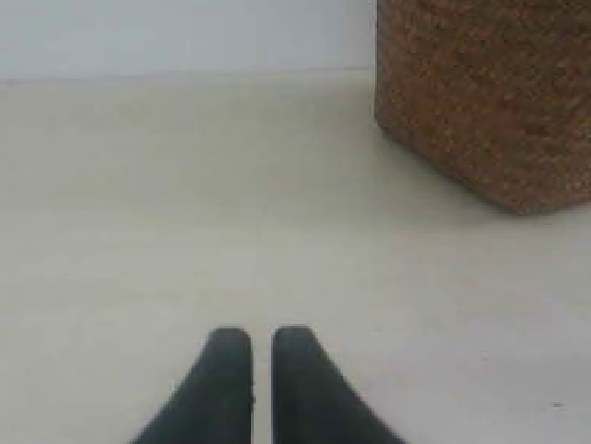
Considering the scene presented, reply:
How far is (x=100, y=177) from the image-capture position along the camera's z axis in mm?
530

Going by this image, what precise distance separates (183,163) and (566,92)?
0.26 metres

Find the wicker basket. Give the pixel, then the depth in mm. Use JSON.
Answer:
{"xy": [548, 39], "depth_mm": 434}

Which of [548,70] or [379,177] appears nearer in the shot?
[548,70]

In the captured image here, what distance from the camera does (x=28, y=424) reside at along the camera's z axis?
0.35 m

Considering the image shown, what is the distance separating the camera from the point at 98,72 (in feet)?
2.22

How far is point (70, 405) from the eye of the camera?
14.05 inches

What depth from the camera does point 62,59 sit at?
0.67 metres

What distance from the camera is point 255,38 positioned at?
670 millimetres

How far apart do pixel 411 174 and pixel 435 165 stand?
1.8cm

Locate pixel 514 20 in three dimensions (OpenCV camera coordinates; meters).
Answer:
(0.123, -0.114, 0.437)

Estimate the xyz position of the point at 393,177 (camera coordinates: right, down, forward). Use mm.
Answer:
(68, -31, 534)

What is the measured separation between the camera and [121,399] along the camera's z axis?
360 mm

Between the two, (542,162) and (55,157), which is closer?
(542,162)

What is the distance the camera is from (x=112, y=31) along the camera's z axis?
0.66 m

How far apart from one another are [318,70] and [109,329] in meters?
0.37

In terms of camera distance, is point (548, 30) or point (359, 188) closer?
point (548, 30)

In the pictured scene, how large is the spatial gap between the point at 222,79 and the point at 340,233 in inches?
9.90
